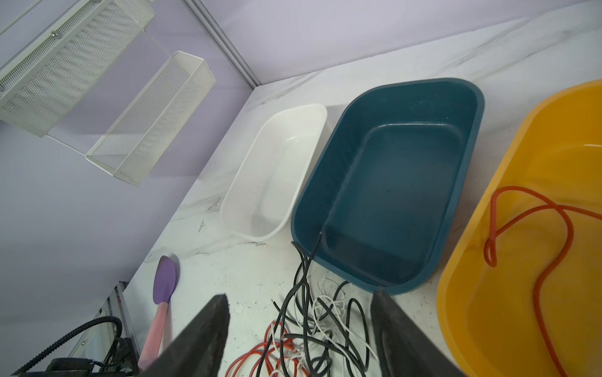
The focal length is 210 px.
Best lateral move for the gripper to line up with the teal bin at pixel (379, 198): right.
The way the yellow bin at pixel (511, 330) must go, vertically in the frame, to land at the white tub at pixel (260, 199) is up.
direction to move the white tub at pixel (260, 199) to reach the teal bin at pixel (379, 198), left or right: right
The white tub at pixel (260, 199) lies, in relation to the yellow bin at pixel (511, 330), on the left side of it in the image.
